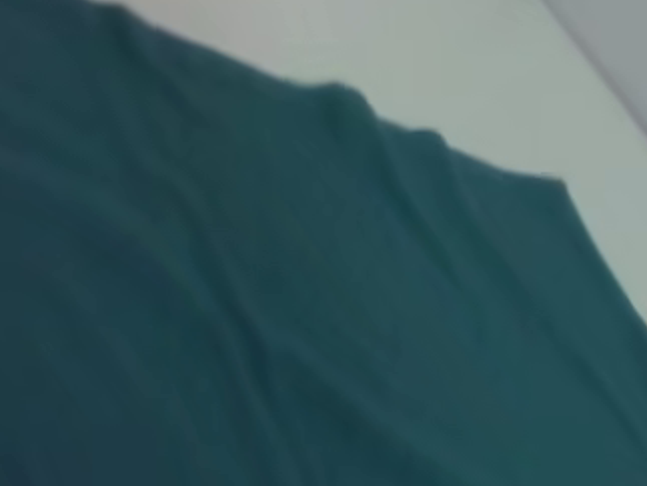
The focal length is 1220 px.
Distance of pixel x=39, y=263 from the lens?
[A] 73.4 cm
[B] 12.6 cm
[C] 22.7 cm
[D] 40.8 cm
[D] 40.8 cm
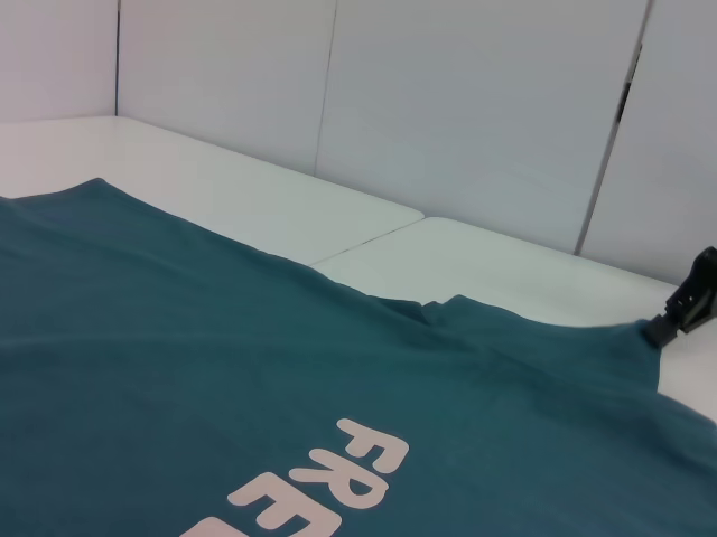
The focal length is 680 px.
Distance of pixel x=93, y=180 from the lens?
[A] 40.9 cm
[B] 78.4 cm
[B] 78.4 cm
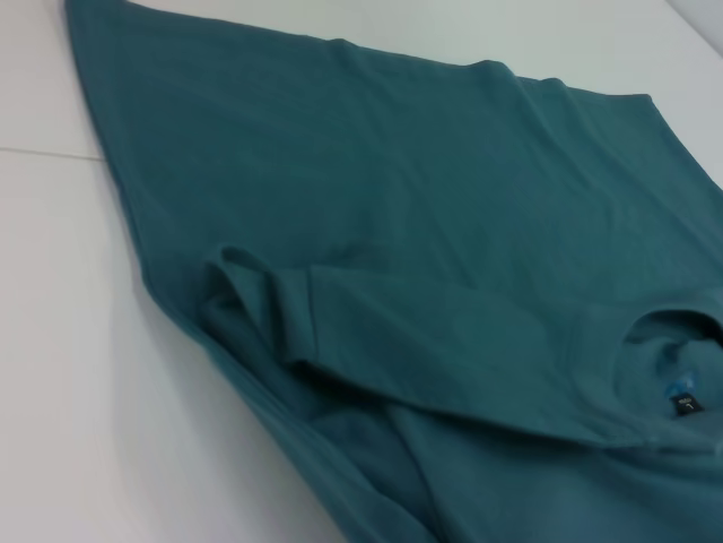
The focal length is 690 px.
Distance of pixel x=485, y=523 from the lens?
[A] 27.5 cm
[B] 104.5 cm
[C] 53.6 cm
[A] 27.5 cm
